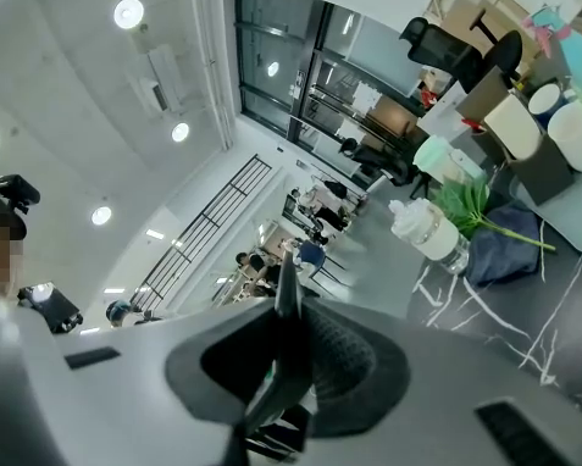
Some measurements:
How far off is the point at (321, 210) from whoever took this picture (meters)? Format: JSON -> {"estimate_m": 4.338}
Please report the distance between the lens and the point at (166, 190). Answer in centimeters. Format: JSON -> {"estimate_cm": 448.3}
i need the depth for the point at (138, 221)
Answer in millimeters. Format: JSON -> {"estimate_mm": 4122}
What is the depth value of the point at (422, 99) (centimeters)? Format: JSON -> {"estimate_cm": 180.9}
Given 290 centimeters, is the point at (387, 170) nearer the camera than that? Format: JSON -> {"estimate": true}
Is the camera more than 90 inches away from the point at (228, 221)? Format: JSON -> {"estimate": true}
